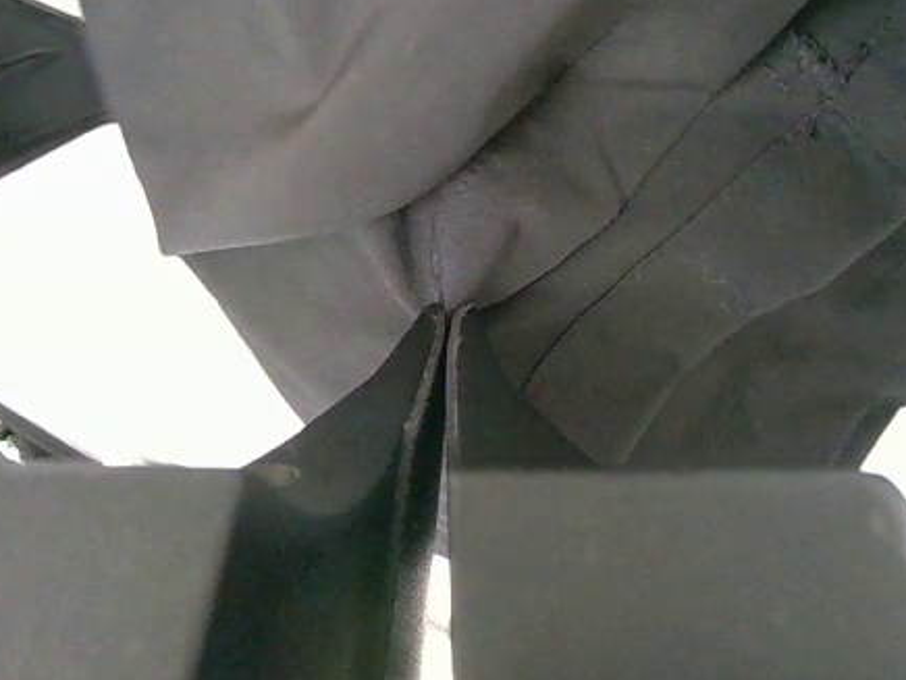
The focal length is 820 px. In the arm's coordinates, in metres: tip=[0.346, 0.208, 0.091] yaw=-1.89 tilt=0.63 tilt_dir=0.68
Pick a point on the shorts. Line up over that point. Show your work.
Shorts: pixel (609, 30)
Going straight down, the gripper lands at: (467, 302)
Error right in the image ~ 0.015 m
Error up in the image ~ 0.049 m
Image right, in the arm's axes = (cos(yaw), sin(yaw)) = (cos(-1.89), sin(-1.89)) = (-0.314, -0.949)
Image up, in the arm's axes = (-sin(yaw), cos(yaw)) = (0.949, -0.314)
Move = error right * image right + error up * image up = 0.015 * (-0.314, -0.949) + 0.049 * (0.949, -0.314) = (0.042, -0.030) m
Target = tip + move = (0.346, 0.208) + (0.042, -0.030) = (0.388, 0.178) m
Length of the move = sqrt(0.042**2 + (-0.030)**2) = 0.052 m
Already lined up (within 0.02 m)? 0.052 >= 0.02, so no
